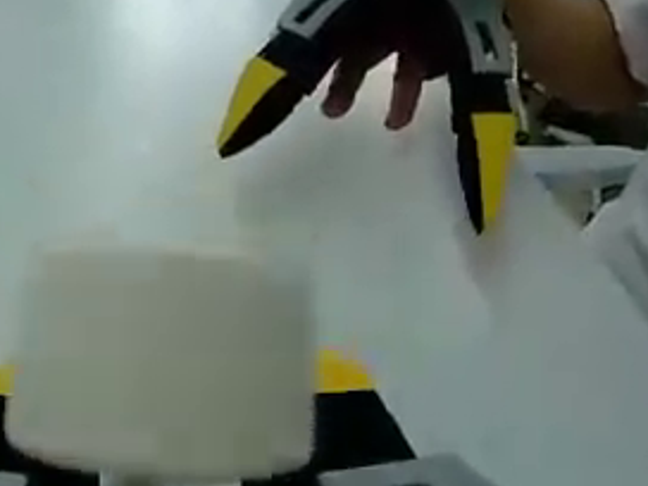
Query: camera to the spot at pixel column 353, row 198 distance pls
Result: 10 in
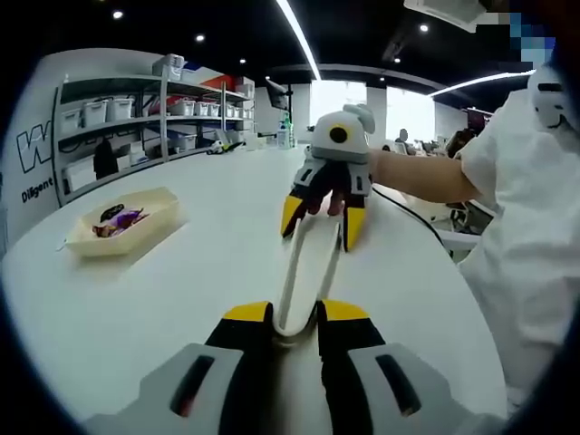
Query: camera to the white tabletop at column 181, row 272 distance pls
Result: 6 in
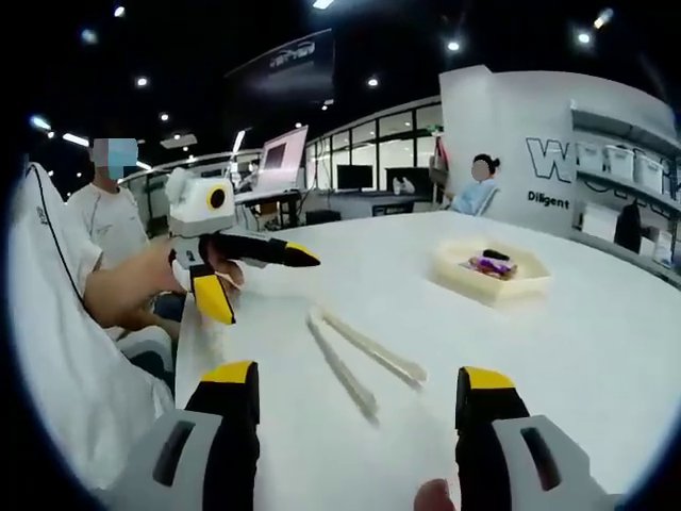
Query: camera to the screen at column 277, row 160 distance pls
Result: 32 in
